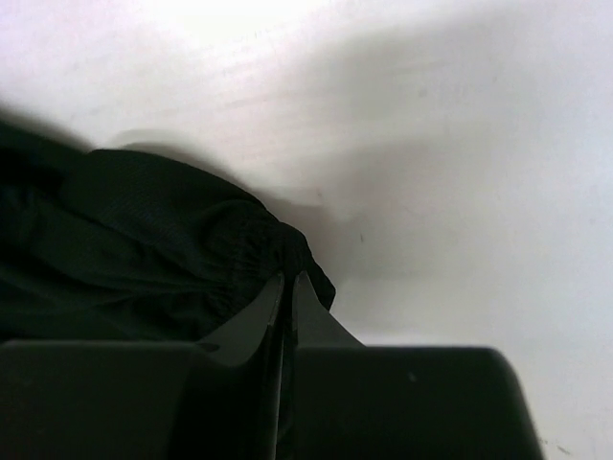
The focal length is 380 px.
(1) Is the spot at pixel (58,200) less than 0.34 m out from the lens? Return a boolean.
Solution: true
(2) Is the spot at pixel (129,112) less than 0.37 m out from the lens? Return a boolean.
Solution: true
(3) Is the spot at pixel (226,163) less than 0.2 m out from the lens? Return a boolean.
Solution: true
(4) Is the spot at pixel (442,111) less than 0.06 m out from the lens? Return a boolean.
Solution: false
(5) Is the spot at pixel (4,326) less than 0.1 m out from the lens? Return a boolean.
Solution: false
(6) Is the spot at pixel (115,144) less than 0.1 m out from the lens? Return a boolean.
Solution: false
